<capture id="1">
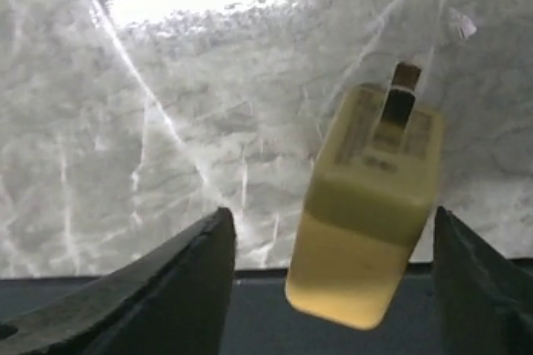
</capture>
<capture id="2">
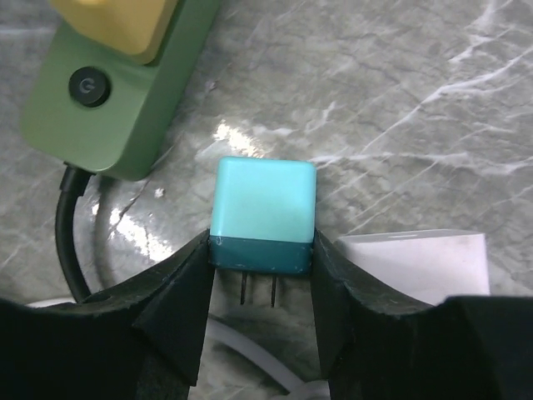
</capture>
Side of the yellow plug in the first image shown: right.
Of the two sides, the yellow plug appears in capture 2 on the left.
